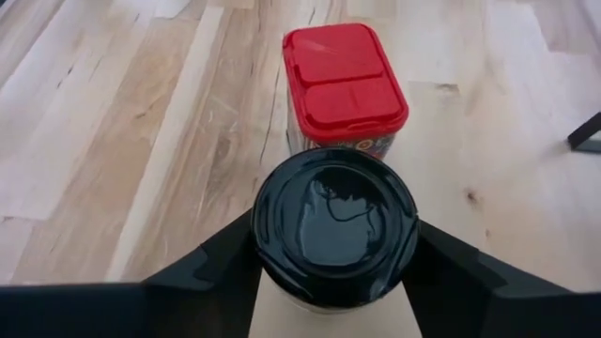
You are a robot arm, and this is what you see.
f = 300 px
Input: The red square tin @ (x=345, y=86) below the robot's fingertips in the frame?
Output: No.
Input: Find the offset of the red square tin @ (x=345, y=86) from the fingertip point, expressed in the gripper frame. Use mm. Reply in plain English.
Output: Should be 8 mm right, 44 mm up and 41 mm forward.
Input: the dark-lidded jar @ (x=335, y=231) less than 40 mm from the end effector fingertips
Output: yes
